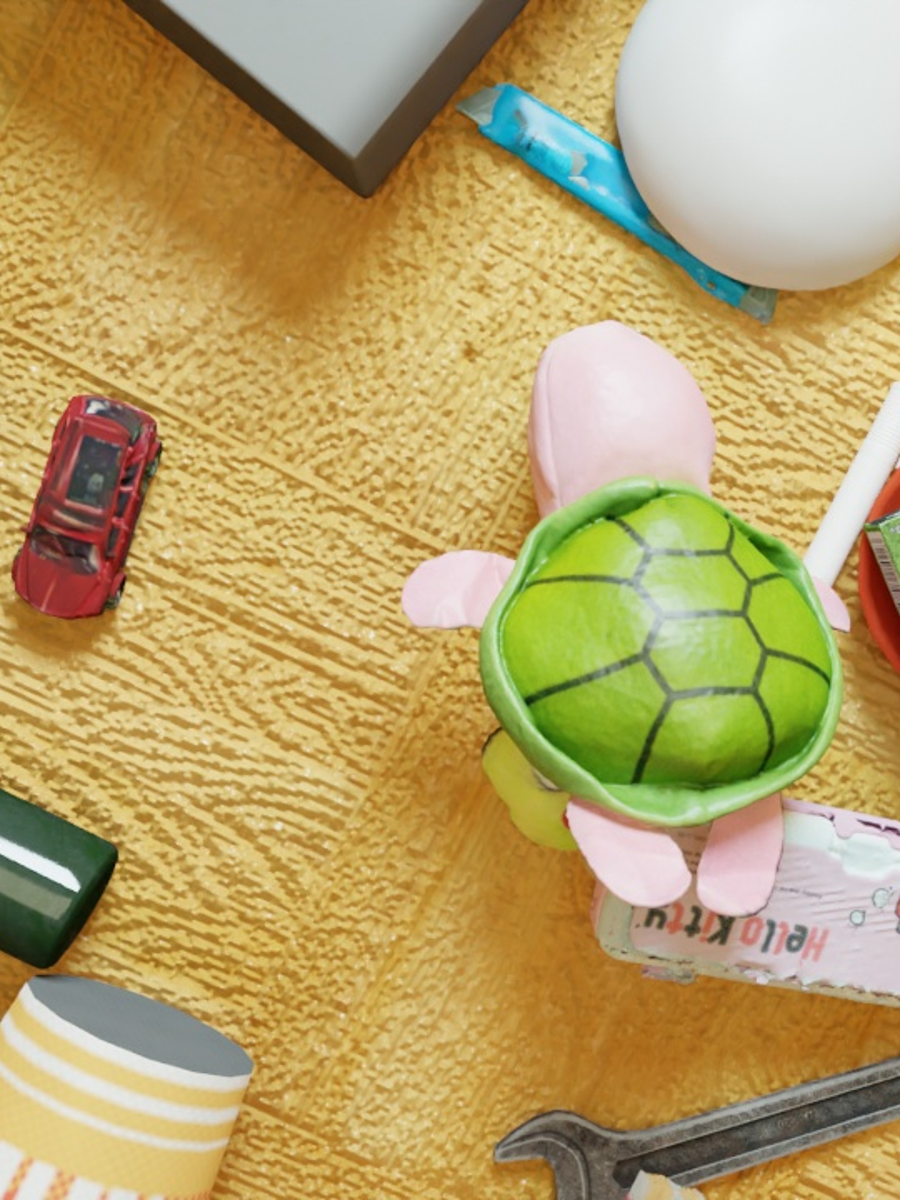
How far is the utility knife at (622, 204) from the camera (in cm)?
64.2
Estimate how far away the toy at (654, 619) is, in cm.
58.6
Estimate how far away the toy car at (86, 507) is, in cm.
61.3
